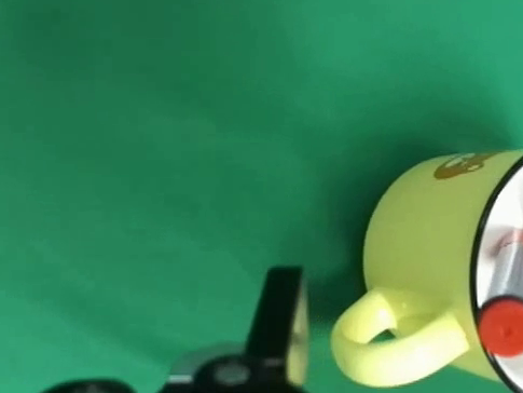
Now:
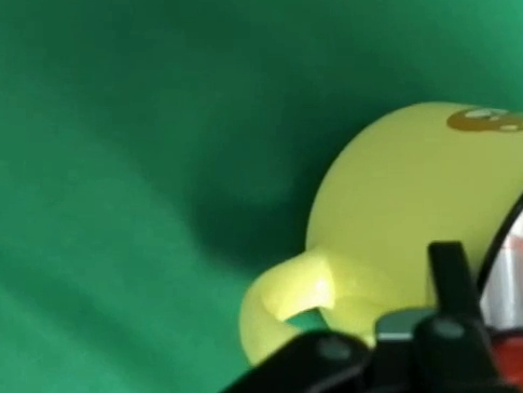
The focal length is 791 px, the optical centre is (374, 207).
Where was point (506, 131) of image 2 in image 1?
[471, 171]
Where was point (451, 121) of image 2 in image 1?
[436, 173]
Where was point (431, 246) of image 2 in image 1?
moved
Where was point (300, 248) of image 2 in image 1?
[363, 290]
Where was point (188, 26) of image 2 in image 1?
[240, 157]
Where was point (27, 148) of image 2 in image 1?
[157, 269]
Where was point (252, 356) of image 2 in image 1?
[344, 370]
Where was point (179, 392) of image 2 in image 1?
out of view
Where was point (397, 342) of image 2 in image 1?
on the gripper
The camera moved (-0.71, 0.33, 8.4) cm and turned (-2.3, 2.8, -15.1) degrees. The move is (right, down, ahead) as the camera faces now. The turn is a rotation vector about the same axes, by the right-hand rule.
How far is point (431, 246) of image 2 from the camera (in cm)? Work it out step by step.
Match in image 1: it moved, so can't triangulate
Depth: about 16.3 cm
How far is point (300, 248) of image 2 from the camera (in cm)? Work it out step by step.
Match in image 1: (363, 290)
Lens distortion: small
Without the rotation = (363, 290) rotated by (2.3, -2.8, 15.1) degrees = (308, 248)
Shift in x = 308 - 300 = 8 px, too small to triangulate
Depth: about 24.3 cm
